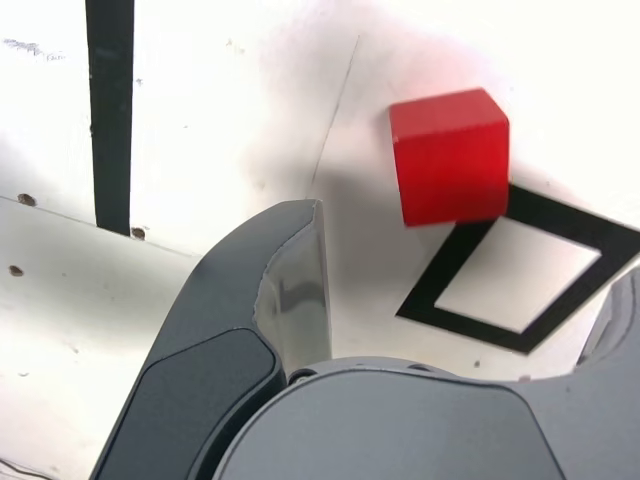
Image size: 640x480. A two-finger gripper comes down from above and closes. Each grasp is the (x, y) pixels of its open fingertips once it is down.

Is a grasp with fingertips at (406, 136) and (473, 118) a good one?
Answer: No

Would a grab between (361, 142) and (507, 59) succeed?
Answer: Yes

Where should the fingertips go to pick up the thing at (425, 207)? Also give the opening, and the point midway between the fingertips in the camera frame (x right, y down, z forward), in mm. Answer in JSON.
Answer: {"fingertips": [[368, 160], [517, 134]], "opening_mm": 63, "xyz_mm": [54, -40, 169]}

